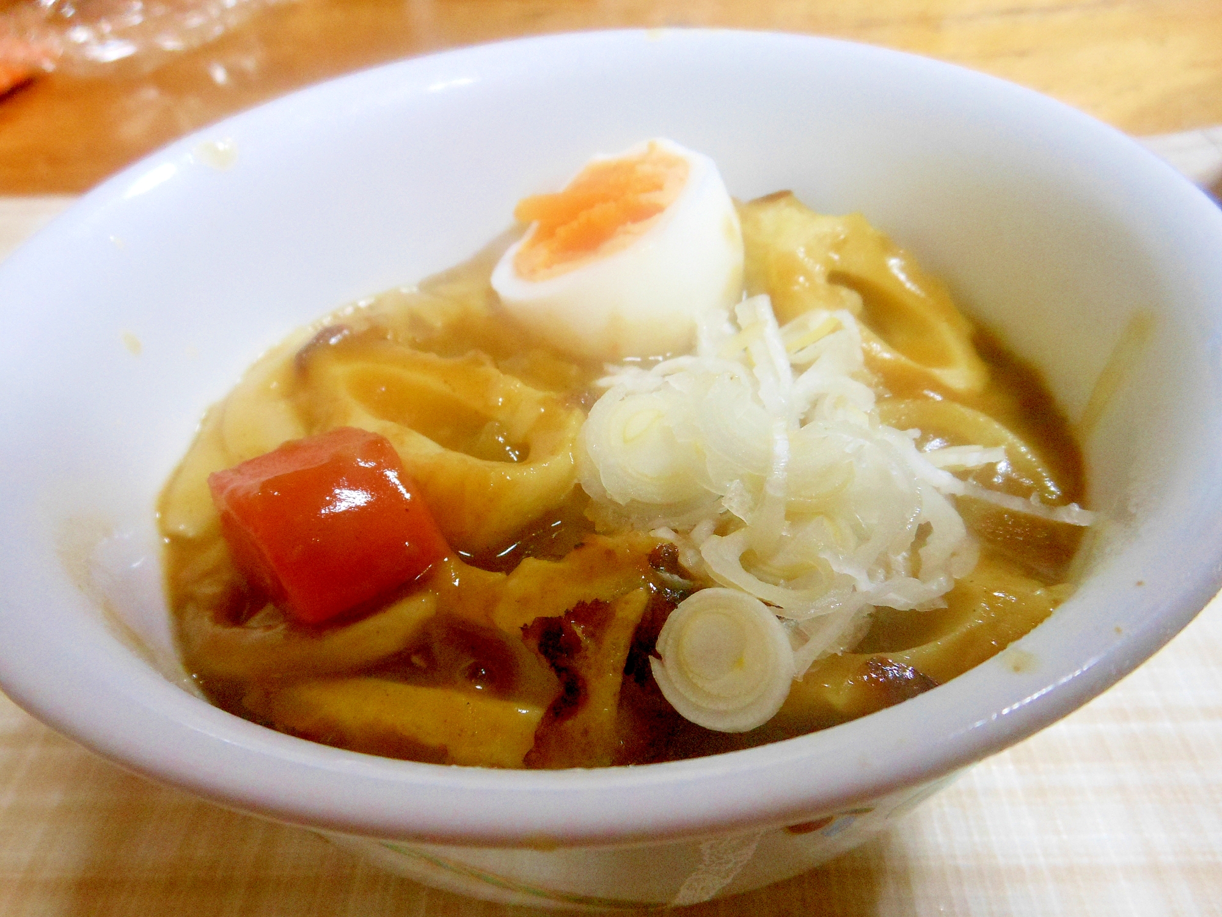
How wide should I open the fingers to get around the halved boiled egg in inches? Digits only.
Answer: 1.5
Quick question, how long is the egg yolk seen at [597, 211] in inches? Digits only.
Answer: 1.2
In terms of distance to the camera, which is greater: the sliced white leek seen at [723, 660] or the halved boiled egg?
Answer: halved boiled egg
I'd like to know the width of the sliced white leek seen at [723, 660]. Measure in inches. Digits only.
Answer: 0.6
